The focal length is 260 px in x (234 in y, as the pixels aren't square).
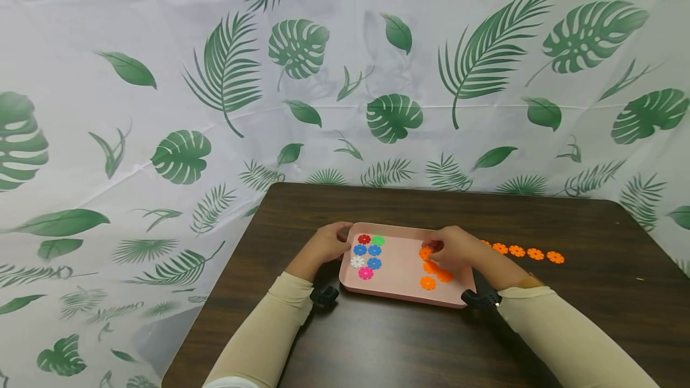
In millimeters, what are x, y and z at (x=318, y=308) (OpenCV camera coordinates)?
(-47, 257, 523)

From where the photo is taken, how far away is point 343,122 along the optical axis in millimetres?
720

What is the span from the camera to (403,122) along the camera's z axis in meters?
0.685

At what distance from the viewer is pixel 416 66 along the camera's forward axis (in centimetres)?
59.2

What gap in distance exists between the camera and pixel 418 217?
0.719m

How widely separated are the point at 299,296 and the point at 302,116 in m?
0.518

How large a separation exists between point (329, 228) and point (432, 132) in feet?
1.336

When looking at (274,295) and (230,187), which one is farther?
(230,187)

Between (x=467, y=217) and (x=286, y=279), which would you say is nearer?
(x=286, y=279)

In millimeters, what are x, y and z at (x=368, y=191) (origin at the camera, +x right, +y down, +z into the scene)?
(88, -12, 840)

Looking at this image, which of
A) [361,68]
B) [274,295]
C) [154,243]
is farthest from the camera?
[154,243]

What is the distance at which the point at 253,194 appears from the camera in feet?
2.671

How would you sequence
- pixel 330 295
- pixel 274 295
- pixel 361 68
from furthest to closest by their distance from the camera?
pixel 361 68, pixel 330 295, pixel 274 295

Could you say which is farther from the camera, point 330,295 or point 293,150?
point 293,150

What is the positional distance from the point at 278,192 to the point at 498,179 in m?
0.678

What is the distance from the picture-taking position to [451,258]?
1.762 ft

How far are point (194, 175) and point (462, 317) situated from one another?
27.12 inches

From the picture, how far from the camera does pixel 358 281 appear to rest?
56.8cm

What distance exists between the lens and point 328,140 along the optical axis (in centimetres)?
76.0

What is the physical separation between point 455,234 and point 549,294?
0.596 feet

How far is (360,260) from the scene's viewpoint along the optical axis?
0.609 meters

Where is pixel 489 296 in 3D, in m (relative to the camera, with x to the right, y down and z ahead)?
(0.257, 0.198, 0.450)

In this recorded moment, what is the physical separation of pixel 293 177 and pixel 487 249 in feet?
1.961
